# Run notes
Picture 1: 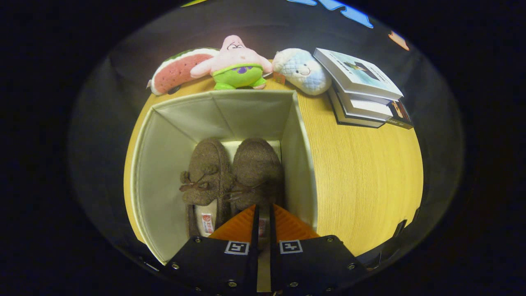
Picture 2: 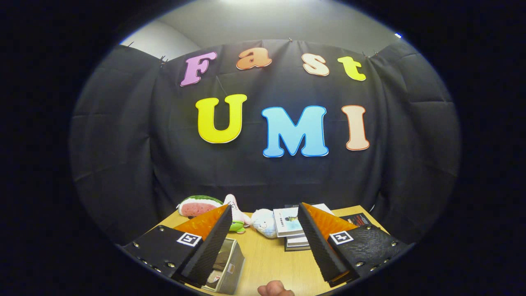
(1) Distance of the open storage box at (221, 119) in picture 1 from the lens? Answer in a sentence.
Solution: Measured from the camera, the open storage box at (221, 119) in picture 1 is 176mm away.
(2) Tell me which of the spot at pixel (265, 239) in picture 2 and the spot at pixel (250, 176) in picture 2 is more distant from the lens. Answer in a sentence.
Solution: Seen from the camera, of the spot at pixel (265, 239) in picture 2 and the spot at pixel (250, 176) in picture 2 the further one is the spot at pixel (250, 176) in picture 2.
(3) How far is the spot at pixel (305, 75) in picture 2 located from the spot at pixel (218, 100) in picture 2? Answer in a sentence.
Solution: distance from the spot at pixel (305, 75) in picture 2 to the spot at pixel (218, 100) in picture 2 is roughly 577mm
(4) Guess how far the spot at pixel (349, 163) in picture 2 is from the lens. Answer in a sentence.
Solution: Seen from the camera, the spot at pixel (349, 163) in picture 2 lies at a depth of 711mm.
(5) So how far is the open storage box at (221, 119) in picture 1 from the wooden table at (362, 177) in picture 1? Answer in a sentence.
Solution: The direct distance between the open storage box at (221, 119) in picture 1 and the wooden table at (362, 177) in picture 1 works out to 341mm.
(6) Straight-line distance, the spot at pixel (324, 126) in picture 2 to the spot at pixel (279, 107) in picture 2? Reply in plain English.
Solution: Straight-line distance, the spot at pixel (324, 126) in picture 2 to the spot at pixel (279, 107) in picture 2: 284mm.
